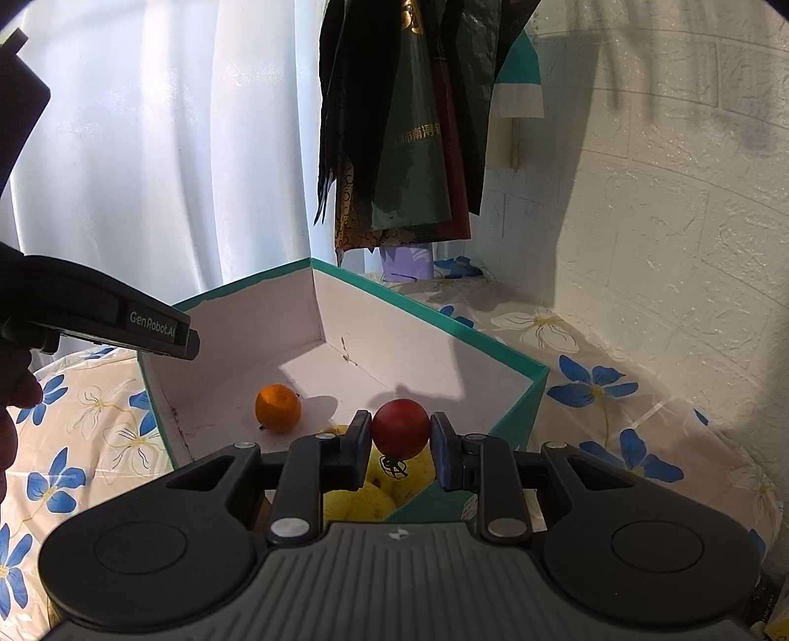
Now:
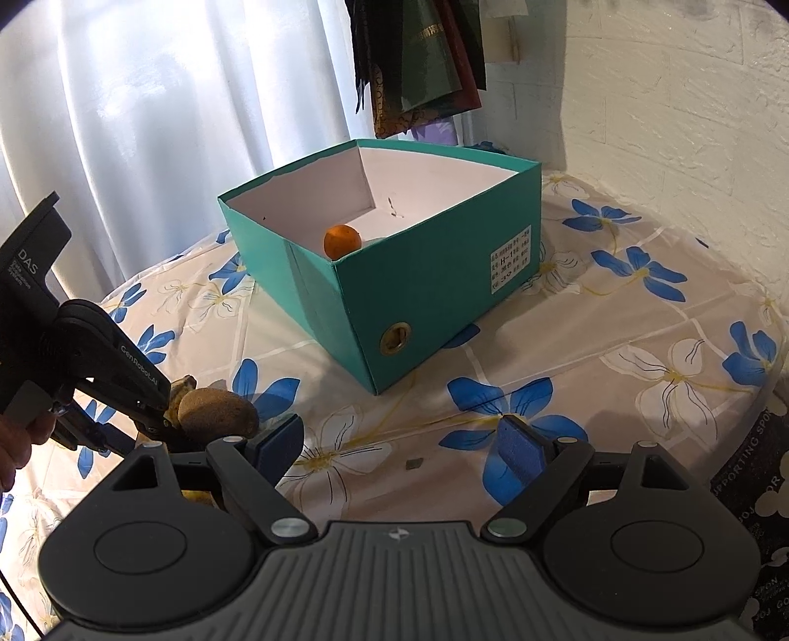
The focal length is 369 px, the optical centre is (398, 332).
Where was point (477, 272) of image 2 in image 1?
hidden
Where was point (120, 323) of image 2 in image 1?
[36, 427]
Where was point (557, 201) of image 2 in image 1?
[542, 358]
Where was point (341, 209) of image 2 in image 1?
[284, 340]
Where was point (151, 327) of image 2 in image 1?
[64, 450]
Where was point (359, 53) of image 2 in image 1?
[327, 149]
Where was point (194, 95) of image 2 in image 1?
[140, 160]
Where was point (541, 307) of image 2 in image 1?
hidden
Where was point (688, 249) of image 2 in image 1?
[686, 428]
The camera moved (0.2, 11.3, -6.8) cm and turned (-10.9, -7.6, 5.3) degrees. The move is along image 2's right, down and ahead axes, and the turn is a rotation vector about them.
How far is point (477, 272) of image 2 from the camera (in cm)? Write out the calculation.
Same point in image 1: hidden, so can't triangulate
Depth by eye: about 26.5 cm
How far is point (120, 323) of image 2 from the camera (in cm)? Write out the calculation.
Same point in image 1: (36, 427)
Lens distortion: too large to triangulate
Depth by eye: about 43.0 cm
